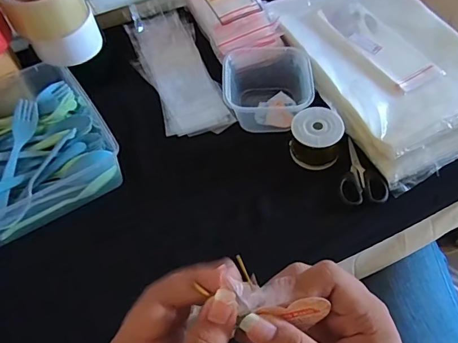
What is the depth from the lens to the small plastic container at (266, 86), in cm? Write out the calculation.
Edges: (222, 89), (315, 89)
True size across the line of sight ≈ 13.2 cm
Size in the image = 315 − 222 = 93 px
Focal length ≈ 430 px
Depth = focal length × true size ÷ size in the image = 430 × 13.2 ÷ 93 = 61.0 cm
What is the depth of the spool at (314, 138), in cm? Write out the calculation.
Edges: (317, 106), (317, 170)
True size across the line of sight ≈ 8.4 cm
Size in the image = 170 − 106 = 64 px
Depth = focal length × true size ÷ size in the image = 430 × 8.4 ÷ 64 = 56.4 cm
